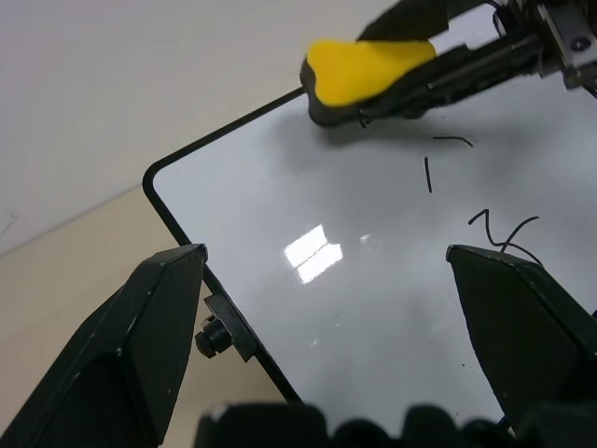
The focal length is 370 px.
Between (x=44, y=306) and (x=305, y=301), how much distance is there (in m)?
0.305

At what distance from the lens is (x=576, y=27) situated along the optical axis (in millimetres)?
132

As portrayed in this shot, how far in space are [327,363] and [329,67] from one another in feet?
0.440

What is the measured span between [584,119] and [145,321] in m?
0.280

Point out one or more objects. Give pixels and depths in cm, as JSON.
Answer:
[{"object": "small knob", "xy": [211, 339], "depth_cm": 15.6}, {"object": "squiggle", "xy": [507, 243], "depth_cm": 19.3}]

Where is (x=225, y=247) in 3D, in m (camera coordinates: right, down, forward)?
(-0.035, 0.011, 0.176)

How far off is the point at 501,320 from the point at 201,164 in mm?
154

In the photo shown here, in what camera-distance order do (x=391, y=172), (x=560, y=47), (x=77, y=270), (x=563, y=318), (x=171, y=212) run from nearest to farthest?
(x=563, y=318)
(x=560, y=47)
(x=171, y=212)
(x=391, y=172)
(x=77, y=270)

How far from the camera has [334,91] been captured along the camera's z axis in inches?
6.47

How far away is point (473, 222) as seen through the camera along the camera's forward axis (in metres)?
0.196

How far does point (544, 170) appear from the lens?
212mm

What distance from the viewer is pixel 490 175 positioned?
0.207m

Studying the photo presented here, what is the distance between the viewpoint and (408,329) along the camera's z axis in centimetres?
17.1

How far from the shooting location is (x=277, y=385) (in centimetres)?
15.7

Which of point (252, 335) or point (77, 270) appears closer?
point (252, 335)

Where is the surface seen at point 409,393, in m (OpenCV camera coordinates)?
(0.050, 0.074, 0.160)

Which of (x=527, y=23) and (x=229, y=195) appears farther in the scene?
(x=229, y=195)

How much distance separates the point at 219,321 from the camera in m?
0.160
